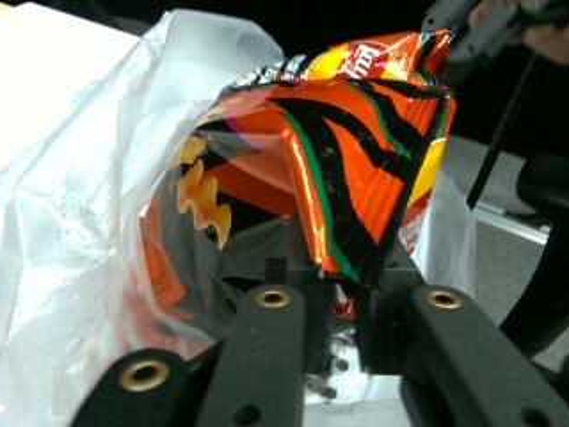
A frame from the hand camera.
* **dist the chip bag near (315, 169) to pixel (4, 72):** 40.4 cm
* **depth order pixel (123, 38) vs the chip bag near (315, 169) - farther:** Pixel (123, 38)
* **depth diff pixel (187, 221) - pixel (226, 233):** 2.1 cm
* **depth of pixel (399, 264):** 8.6 cm
